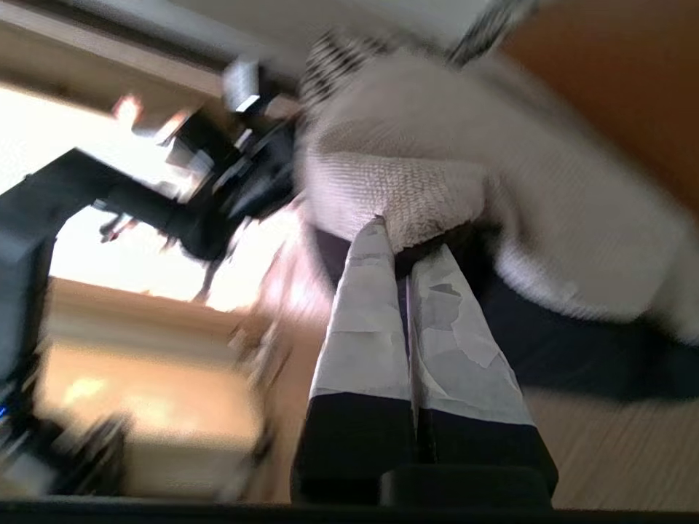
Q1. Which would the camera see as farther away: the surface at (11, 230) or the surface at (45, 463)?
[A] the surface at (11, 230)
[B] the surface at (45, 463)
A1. [B] the surface at (45, 463)

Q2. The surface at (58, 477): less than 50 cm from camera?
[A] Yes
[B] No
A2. [B] No

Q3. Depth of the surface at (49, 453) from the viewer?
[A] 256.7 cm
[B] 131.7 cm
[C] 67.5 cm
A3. [C] 67.5 cm

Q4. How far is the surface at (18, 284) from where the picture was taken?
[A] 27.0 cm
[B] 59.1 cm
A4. [B] 59.1 cm

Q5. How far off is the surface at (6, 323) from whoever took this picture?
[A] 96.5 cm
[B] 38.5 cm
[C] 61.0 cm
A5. [C] 61.0 cm

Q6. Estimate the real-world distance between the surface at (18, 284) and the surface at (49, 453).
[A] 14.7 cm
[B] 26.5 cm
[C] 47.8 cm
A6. [B] 26.5 cm

